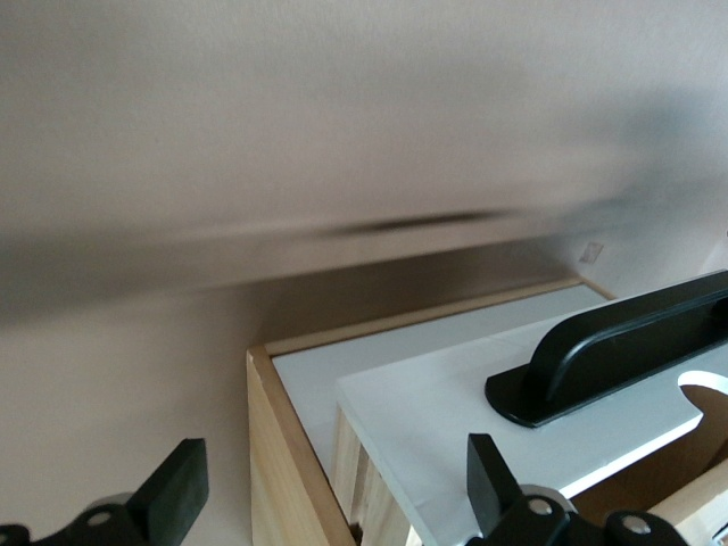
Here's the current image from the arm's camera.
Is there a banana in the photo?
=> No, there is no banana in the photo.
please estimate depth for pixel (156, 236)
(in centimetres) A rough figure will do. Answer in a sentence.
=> The range from the camera to pixel (156, 236) is 24 centimetres.
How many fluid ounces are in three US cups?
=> There are 24 US fluid ounces in three US cups.
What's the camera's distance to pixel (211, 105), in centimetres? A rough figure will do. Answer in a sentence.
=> Pixel (211, 105) has a depth from the camera of 22 centimetres.
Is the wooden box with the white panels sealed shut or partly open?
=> It is partly open, with a gap showing its brown inside.
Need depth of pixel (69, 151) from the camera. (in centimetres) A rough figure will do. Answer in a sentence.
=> The depth of pixel (69, 151) is 20 centimetres.
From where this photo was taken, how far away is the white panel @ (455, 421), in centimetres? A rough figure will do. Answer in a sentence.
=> The estimated depth of the white panel @ (455, 421) from the camera is 19 centimetres.
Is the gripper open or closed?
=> Open
